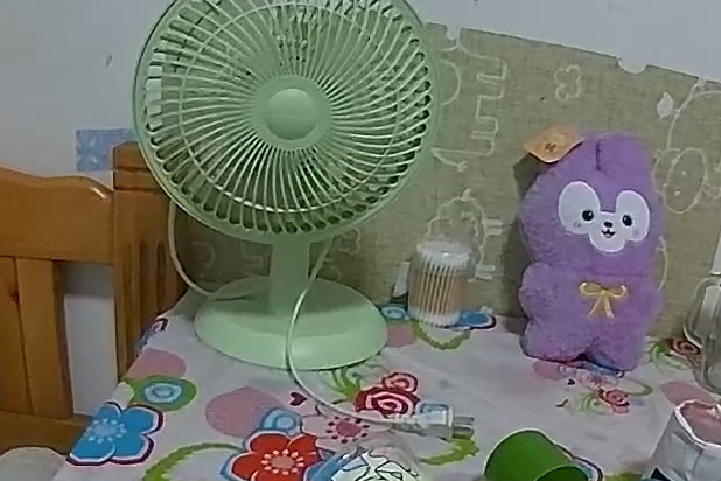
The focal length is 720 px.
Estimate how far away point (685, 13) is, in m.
0.612
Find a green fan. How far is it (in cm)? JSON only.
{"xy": [286, 78], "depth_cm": 45.9}
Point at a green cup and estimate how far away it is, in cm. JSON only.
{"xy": [532, 479], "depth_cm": 40.2}
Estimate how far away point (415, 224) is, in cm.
72.0
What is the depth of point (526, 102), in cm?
66.4
